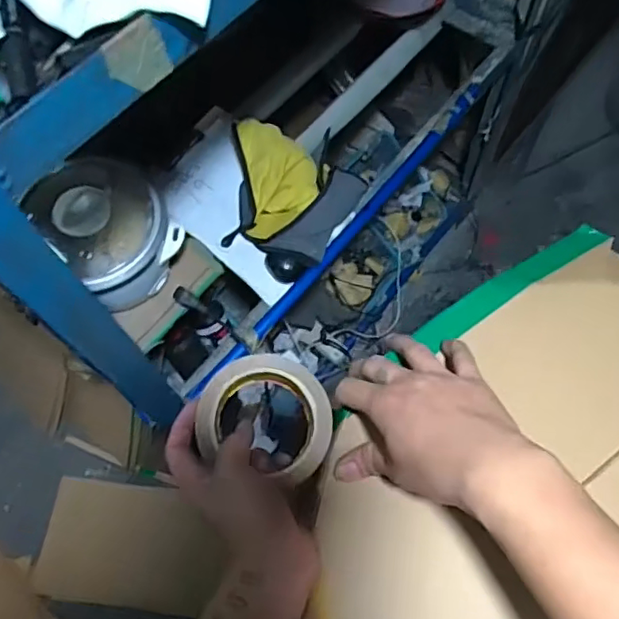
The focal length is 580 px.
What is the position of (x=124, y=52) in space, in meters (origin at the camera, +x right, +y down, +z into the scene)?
(-0.121, -0.168, 0.378)

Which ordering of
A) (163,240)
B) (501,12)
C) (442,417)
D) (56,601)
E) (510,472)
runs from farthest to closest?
(56,601) → (501,12) → (163,240) → (442,417) → (510,472)

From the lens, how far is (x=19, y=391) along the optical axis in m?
1.610

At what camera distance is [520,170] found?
1817mm

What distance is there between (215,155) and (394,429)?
780mm

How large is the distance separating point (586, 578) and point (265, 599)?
0.624 ft

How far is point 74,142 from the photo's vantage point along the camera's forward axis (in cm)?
38.4

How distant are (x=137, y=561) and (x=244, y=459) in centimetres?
118.1

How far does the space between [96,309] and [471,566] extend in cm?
38.4

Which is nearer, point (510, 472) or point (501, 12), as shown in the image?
point (510, 472)

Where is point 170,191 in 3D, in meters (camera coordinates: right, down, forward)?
(-0.241, -0.204, 0.999)

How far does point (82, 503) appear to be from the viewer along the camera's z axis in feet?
4.760

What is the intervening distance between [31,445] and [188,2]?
147.5 centimetres

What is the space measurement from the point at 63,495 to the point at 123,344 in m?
1.066

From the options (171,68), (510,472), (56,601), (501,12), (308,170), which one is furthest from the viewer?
(56,601)

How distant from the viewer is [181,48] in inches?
16.18

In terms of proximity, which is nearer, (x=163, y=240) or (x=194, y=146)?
(x=163, y=240)

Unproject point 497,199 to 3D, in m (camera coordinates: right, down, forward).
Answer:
(0.585, -0.343, 1.797)

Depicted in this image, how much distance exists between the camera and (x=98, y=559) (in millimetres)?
1394

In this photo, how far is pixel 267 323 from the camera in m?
0.893

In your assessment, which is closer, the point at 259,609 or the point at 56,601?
the point at 259,609

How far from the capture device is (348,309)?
1537 mm

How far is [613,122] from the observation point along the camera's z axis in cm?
205.3
